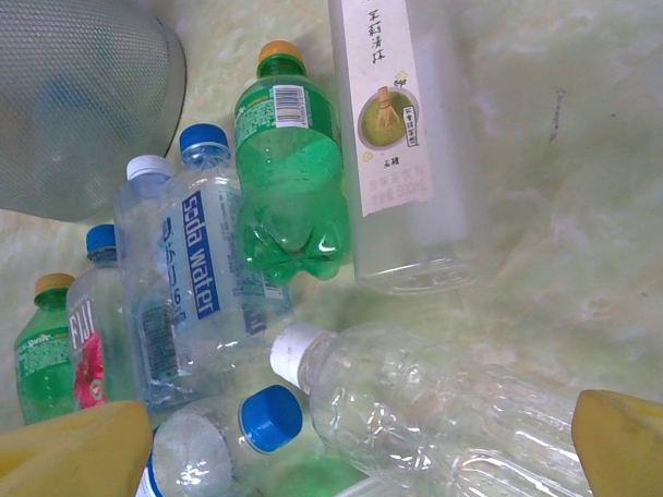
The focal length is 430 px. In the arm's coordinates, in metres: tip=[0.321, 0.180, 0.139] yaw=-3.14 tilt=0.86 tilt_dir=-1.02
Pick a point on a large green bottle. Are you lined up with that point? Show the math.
Large green bottle: at (291, 218)
Spot straight below the gripper: (467, 396)
Offset right in the image: about -0.072 m
Offset up in the image: about 0.080 m
Image right, in the arm's axes = (cos(yaw), sin(yaw)) = (cos(-3.14), sin(-3.14)) = (-1.000, -0.002)
Image up, in the arm's axes = (-sin(yaw), cos(yaw)) = (0.002, -1.000)
Move = offset right * image right + offset up * image up = -0.072 * (-1.000, -0.002) + 0.080 * (0.002, -1.000) = (0.072, -0.080) m
New position = tip + move = (0.321, 0.180) + (0.072, -0.080) = (0.393, 0.100) m
Length of the move = sqrt(0.072^2 + (-0.080)^2) = 0.108 m
Lined up (within 0.02 m)? 0.108 >= 0.02, so no
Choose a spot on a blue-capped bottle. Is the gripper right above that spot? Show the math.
Blue-capped bottle: at (224, 302)
Spot straight below the gripper: (467, 396)
Offset right in the image: about -0.119 m
Offset up in the image: about 0.045 m
Image right, in the arm's axes = (cos(yaw), sin(yaw)) = (cos(-3.14), sin(-3.14)) = (-1.000, -0.002)
Image up, in the arm's axes = (-sin(yaw), cos(yaw)) = (0.002, -1.000)
Move = offset right * image right + offset up * image up = -0.119 * (-1.000, -0.002) + 0.045 * (0.002, -1.000) = (0.119, -0.045) m
New position = tip + move = (0.321, 0.180) + (0.119, -0.045) = (0.440, 0.135) m
Length of the move = sqrt(0.119^2 + (-0.045)^2) = 0.127 m
Lined up (within 0.02 m)? 0.127 >= 0.02, so no
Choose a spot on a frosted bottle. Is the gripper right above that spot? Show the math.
Frosted bottle: at (416, 188)
Spot straight below the gripper: (467, 396)
Offset right in the image: about -0.010 m
Offset up in the image: about 0.081 m
Image right, in the arm's axes = (cos(yaw), sin(yaw)) = (cos(-3.14), sin(-3.14)) = (-1.000, -0.002)
Image up, in the arm's axes = (-sin(yaw), cos(yaw)) = (0.002, -1.000)
Move = offset right * image right + offset up * image up = -0.010 * (-1.000, -0.002) + 0.081 * (0.002, -1.000) = (0.010, -0.081) m
New position = tip + move = (0.321, 0.180) + (0.010, -0.081) = (0.331, 0.099) m
Length of the move = sqrt(0.010^2 + (-0.081)^2) = 0.082 m
Lined up (within 0.02 m)? 0.082 >= 0.02, so no
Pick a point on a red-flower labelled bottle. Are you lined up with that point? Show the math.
Red-flower labelled bottle: at (103, 375)
Spot straight below the gripper: (467, 396)
Offset right in the image: about -0.224 m
Offset up in the image: about 0.009 m
Image right, in the arm's axes = (cos(yaw), sin(yaw)) = (cos(-3.14), sin(-3.14)) = (-1.000, -0.002)
Image up, in the arm's axes = (-sin(yaw), cos(yaw)) = (0.002, -1.000)
Move = offset right * image right + offset up * image up = -0.224 * (-1.000, -0.002) + 0.009 * (0.002, -1.000) = (0.224, -0.009) m
New position = tip + move = (0.321, 0.180) + (0.224, -0.009) = (0.545, 0.171) m
Length of the move = sqrt(0.224^2 + (-0.009)^2) = 0.224 m
Lined up (within 0.02 m)? 0.224 >= 0.02, so no
